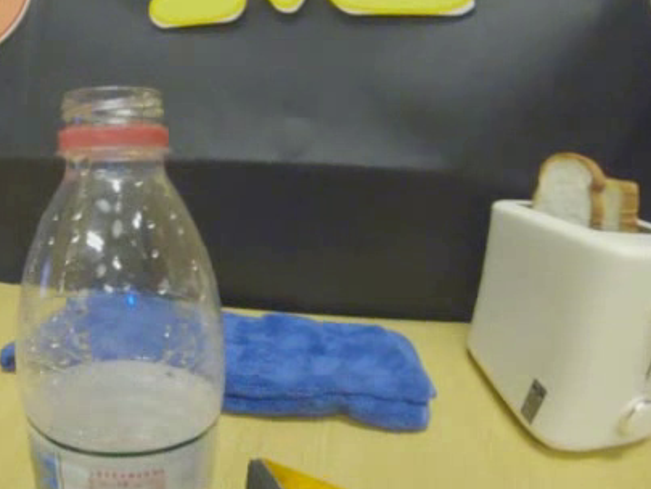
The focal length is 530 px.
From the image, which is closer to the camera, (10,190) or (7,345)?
(7,345)

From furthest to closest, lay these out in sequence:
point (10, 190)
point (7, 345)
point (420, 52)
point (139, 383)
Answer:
point (10, 190)
point (420, 52)
point (7, 345)
point (139, 383)

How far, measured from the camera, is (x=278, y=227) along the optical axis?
55.4 cm

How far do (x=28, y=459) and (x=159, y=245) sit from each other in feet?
0.831

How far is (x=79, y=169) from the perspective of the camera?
12.1 cm

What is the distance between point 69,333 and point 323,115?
17.36 inches

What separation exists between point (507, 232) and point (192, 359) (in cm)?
37.8

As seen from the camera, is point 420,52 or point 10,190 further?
point 10,190

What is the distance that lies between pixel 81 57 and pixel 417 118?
0.402 meters

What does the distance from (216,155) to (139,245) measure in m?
0.429

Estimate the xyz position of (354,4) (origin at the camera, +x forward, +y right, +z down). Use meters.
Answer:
(0.489, 0.051, -0.275)

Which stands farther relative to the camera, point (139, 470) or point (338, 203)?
point (338, 203)

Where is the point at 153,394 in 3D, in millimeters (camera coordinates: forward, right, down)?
(122, -42, 44)

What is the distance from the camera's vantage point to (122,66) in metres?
0.534

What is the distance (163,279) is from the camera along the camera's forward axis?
12.4 cm

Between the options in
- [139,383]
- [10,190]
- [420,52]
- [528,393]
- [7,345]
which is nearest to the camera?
[139,383]

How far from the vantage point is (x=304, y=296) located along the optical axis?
0.586 metres

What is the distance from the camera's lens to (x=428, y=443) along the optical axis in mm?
361

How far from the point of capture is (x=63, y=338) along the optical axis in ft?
0.376

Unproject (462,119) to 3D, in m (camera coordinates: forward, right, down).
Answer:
(0.500, 0.146, -0.136)

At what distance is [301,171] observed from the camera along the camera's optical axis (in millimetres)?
529

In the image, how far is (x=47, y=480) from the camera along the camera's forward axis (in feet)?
0.404

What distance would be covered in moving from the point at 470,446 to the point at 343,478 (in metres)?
0.108
